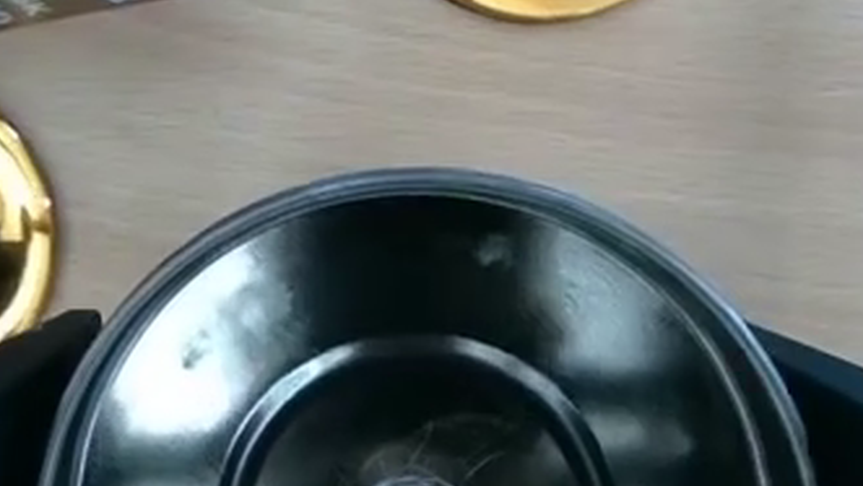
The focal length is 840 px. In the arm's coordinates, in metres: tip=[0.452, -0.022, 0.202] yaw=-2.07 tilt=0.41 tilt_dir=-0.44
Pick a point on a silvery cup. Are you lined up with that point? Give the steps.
Silvery cup: at (427, 443)
Where the gripper would land: (394, 350)
Error right in the picture ≈ 0.002 m
Error up in the picture ≈ -0.005 m
Picture right, in the arm's axes = (cos(yaw), sin(yaw)) = (cos(-2.07), sin(-2.07)) = (-0.479, -0.878)
Picture up, in the arm's axes = (-sin(yaw), cos(yaw)) = (0.878, -0.479)
Move = error right × picture right + error up × picture up = 0.002 × (-0.479, -0.878) + (-0.005) × (0.878, -0.479) = (-0.005, 0.001) m
Goal = tip + move = (0.452, -0.022) + (-0.005, 0.001) = (0.447, -0.021) m
Distance to move = √((-0.005)² + 0.001²) = 0.005 m
Lined up (within 0.02 m)? 0.005 < 0.02, so yes
